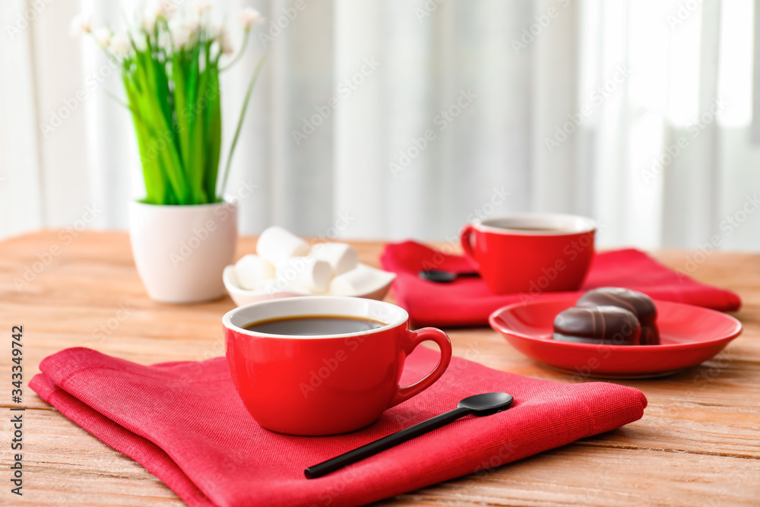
Prompt: Need to know the nearer one: the black plastic spoon at (416, 430) or the red cloth napkin at (483, 302).
Response: the black plastic spoon

Prompt: How far off is the white ceramic bowl at (266, 295) from whoever took this picture? I need it in millimeters.
Response: 755 mm

Prompt: What is the real-world size of the red saucer plate at (619, 360) at its longest? I need it in millimeters.
Response: 144 mm

Prompt: Need the white marshmallow pile at (306, 267)'s length. I need it in millimeters.
Response: 108 mm

Prompt: How long is the white ceramic bowl at (266, 295), measured along its longest visible side? I need it in millimeters.
Response: 107 mm

Prompt: Which of the red cloth napkin at (483, 302) and the red ceramic cup at (324, 364) is the physically bigger object?
Response: the red cloth napkin

